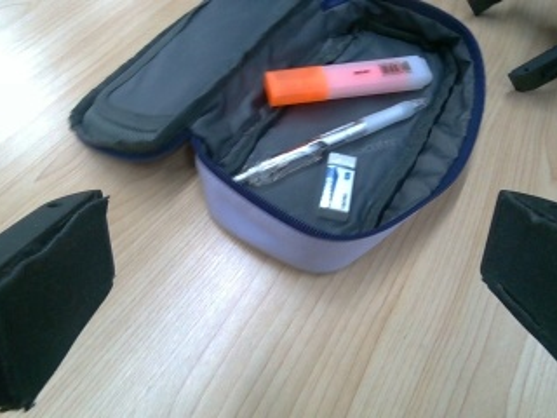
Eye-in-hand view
**Depth to the surface at <65, 117>, please. Answer in meters.**
roughly 0.272 m

**In this picture, how far from the camera is the open pencil case at <296, 235>? Answer in meters.**
roughly 0.191 m

**Would the surface at <272, 108> be more than 0.2 m from the camera in this shot?**
yes

**depth check: the surface at <152, 251> vs the surface at <82, 112>, which is farther**
the surface at <82, 112>

**How much farther into the scene does the surface at <56, 110> lie than the surface at <268, 263>? Answer in meters.**
roughly 0.056 m

**Depth of the surface at <67, 175> from the viewer? Answer in meters.**
roughly 0.248 m

**For the log: distance between the open pencil case at <296, 235> and the surface at <82, 112>? Answer in meters.**
roughly 0.178 m

**How far apart are the surface at <152, 251> and the surface at <268, 263> in real space, point to point? Answer in meters.**
roughly 0.069 m

